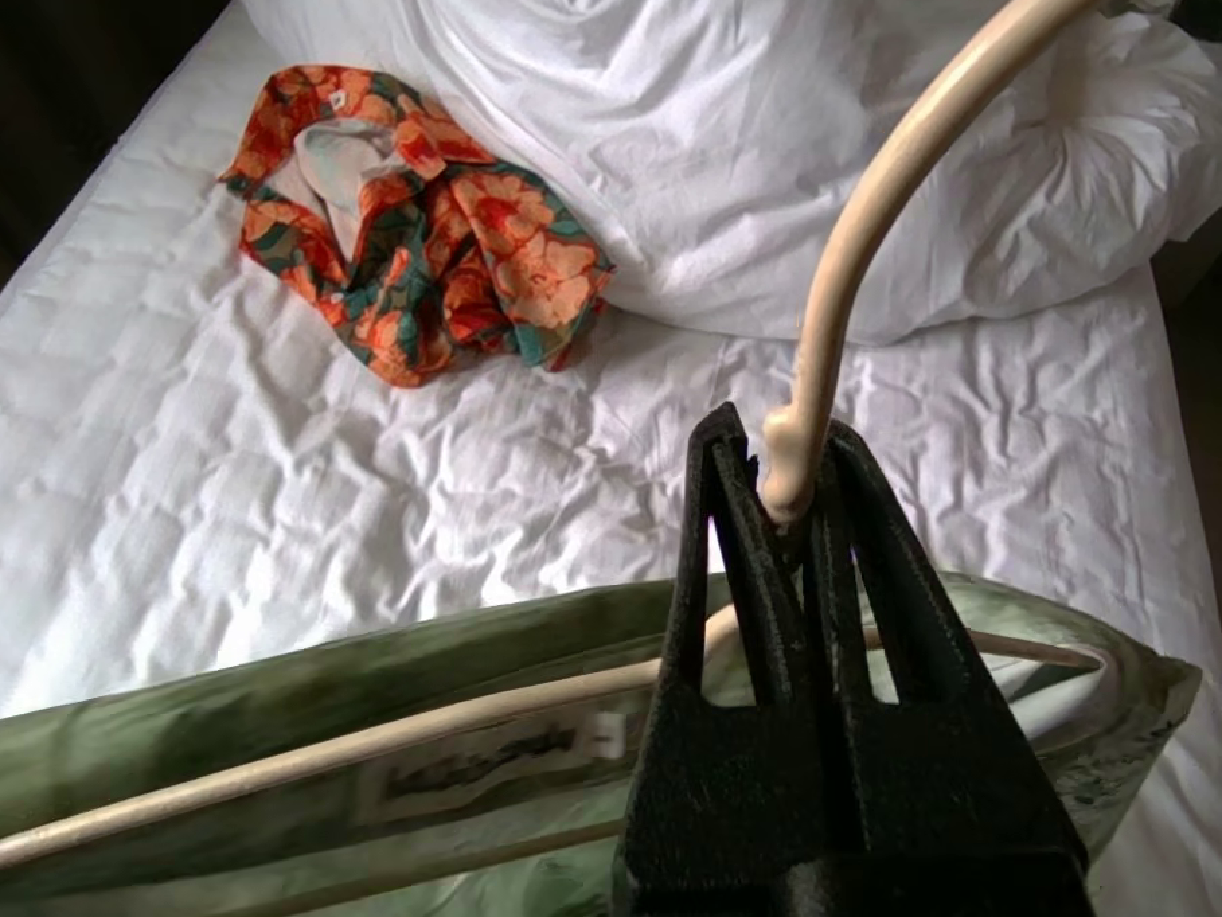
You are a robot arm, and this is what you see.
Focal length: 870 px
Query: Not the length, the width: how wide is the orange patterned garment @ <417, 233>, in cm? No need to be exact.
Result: Roughly 23 cm.
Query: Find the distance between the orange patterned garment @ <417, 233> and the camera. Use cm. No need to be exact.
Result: It's about 77 cm away.
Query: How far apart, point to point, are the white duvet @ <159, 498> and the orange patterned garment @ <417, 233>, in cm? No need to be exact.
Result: 31 cm
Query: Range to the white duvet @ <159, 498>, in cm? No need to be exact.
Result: Roughly 72 cm from the viewpoint.
